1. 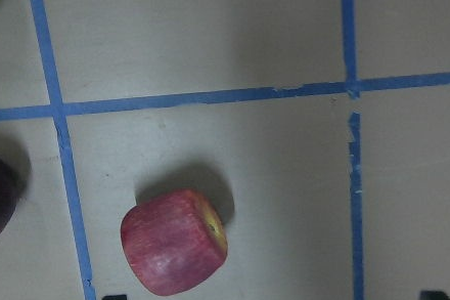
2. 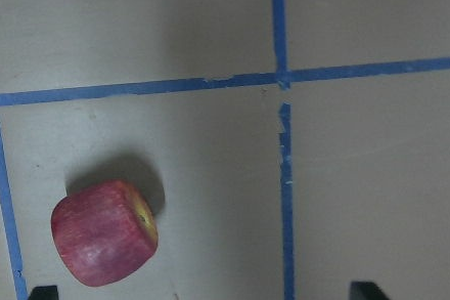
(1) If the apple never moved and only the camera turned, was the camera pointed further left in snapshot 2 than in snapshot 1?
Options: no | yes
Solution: no
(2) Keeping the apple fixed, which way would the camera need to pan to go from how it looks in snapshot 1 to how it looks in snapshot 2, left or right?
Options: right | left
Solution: right
